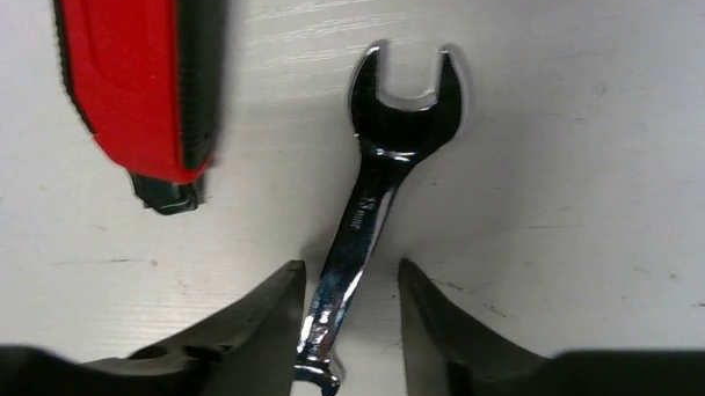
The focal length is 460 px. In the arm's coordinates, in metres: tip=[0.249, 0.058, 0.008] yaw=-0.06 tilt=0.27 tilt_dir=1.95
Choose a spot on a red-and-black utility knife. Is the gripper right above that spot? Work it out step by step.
Red-and-black utility knife: pixel (140, 1)
Spot straight below the gripper: (352, 272)
Offset right in the image ≈ -0.037 m
Offset up in the image ≈ 0.084 m
Image right, in the arm's axes = (cos(yaw), sin(yaw)) = (cos(-0.06), sin(-0.06)) = (0.998, -0.060)
Image up, in the arm's axes = (-sin(yaw), cos(yaw)) = (0.060, 0.998)
Move = offset right × image right + offset up × image up = -0.037 × (0.998, -0.060) + 0.084 × (0.060, 0.998) = (-0.032, 0.086) m
Goal = tip + move = (0.249, 0.058) + (-0.032, 0.086) = (0.217, 0.144) m
Length of the move = √((-0.032)² + 0.086²) = 0.092 m
Lined up (within 0.02 m)? 0.092 ≥ 0.02, so no
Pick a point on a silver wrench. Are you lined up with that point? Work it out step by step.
Silver wrench: pixel (398, 131)
Spot straight below the gripper: (352, 272)
Offset right in the image ≈ 0.014 m
Offset up in the image ≈ 0.052 m
Image right, in the arm's axes = (cos(yaw), sin(yaw)) = (cos(-0.06), sin(-0.06)) = (0.998, -0.060)
Image up, in the arm's axes = (-sin(yaw), cos(yaw)) = (0.060, 0.998)
Move = offset right × image right + offset up × image up = 0.014 × (0.998, -0.060) + 0.052 × (0.060, 0.998) = (0.017, 0.051) m
Goal = tip + move = (0.249, 0.058) + (0.017, 0.051) = (0.266, 0.109) m
Length of the move = √(0.017² + 0.051²) = 0.054 m
Lined up (within 0.02 m)? 0.054 ≥ 0.02, so no
